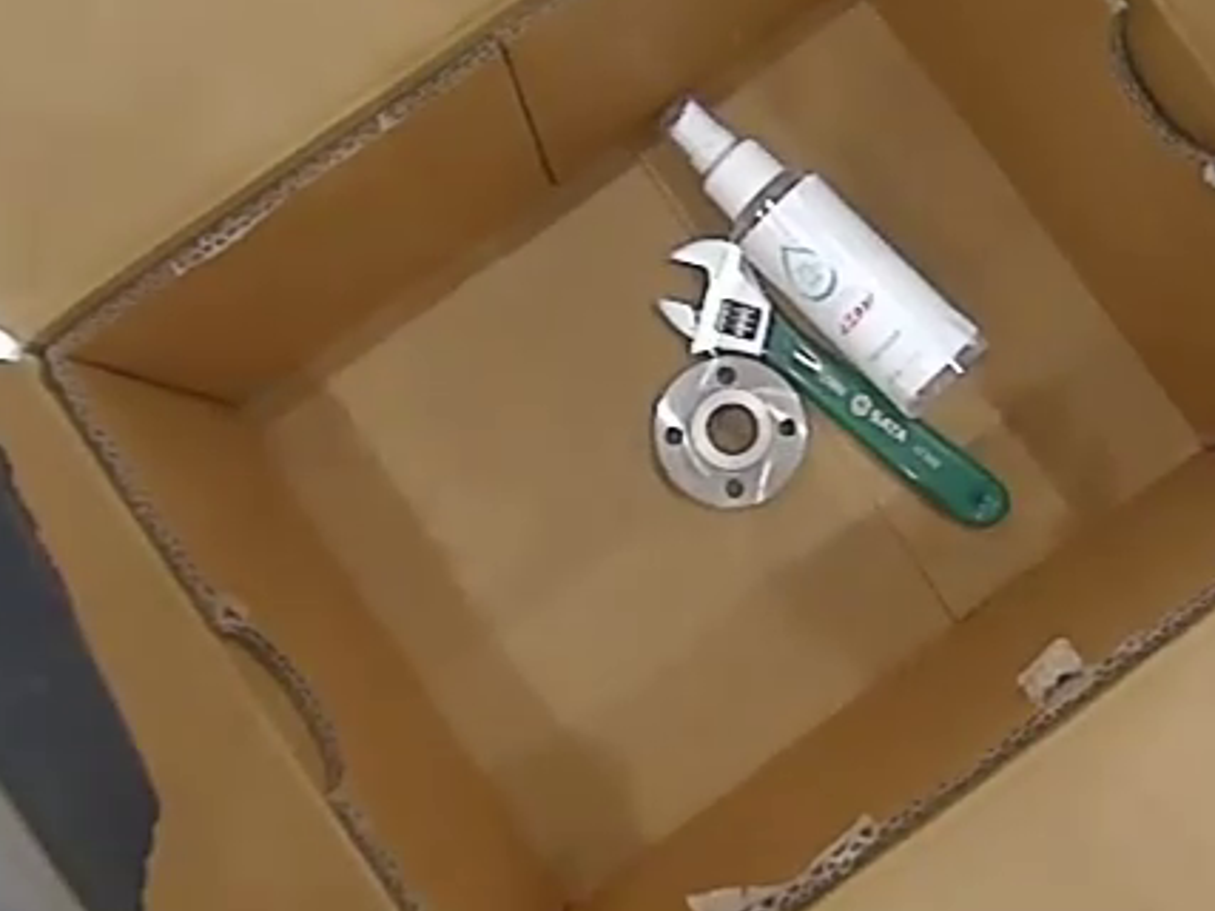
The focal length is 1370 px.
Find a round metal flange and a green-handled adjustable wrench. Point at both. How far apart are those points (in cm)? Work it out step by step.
Round metal flange: at (735, 442), depth ~ 51.9 cm
Green-handled adjustable wrench: at (735, 317), depth ~ 51.8 cm
Offset across the image ~ 4.8 cm
Depth offset = 51.9 - 51.8 = 0.1 cm
Straight-line distance = sqrt(offset across the image**2 + depth offset**2) = sqrt(4.8**2 + 0.1**2) = 4.8 cm
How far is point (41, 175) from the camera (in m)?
0.338
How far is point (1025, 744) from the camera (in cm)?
35.9
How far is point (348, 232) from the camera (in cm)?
42.1
